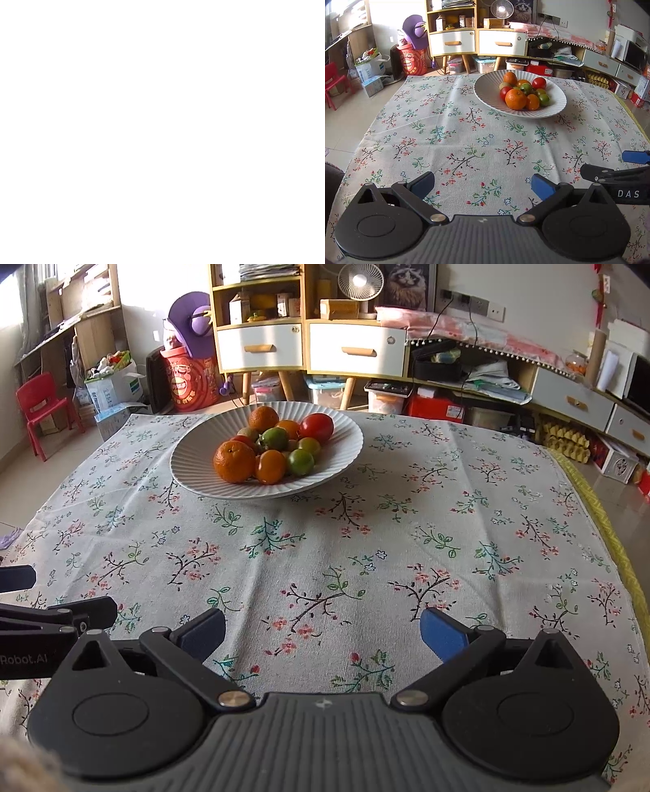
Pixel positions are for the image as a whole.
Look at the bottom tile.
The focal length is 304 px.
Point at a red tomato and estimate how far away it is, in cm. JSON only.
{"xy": [317, 426], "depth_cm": 30.2}
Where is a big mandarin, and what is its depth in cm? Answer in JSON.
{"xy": [235, 461], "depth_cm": 26.2}
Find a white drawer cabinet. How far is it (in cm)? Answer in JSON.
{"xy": [314, 350], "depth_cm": 96.6}
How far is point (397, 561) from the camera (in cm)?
23.8
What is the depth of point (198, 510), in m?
0.285
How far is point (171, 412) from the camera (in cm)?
126.5
